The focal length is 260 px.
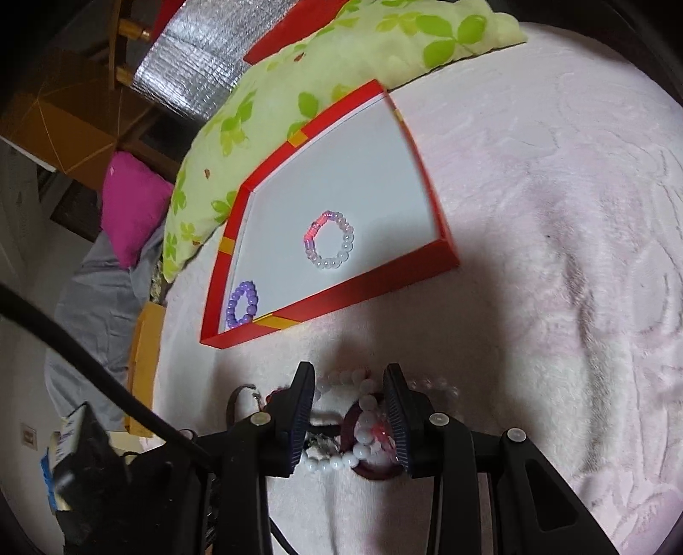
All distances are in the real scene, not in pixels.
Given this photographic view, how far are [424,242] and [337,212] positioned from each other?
0.089 m

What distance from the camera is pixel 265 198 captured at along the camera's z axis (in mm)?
335

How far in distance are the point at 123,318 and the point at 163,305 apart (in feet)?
0.799

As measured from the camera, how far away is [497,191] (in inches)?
5.49

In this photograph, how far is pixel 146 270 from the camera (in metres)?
0.650

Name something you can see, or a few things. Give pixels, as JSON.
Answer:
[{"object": "dark red ring", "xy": [376, 472]}, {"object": "white bead bracelet", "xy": [337, 463]}]

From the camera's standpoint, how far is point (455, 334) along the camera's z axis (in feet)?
0.426

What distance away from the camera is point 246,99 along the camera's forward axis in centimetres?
32.1

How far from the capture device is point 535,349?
0.101 metres

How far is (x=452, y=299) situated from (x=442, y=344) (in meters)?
0.026

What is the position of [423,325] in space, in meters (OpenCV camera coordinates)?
(0.043, 0.014, 0.143)

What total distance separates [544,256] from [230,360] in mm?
293

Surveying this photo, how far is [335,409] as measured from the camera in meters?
0.159

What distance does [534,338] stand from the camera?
0.337 ft

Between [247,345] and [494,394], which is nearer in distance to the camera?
[494,394]

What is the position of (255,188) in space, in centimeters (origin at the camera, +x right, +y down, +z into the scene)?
(-14.7, -18.0, 37.7)

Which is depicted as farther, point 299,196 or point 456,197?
point 299,196

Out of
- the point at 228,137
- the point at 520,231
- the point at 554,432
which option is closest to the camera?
the point at 554,432
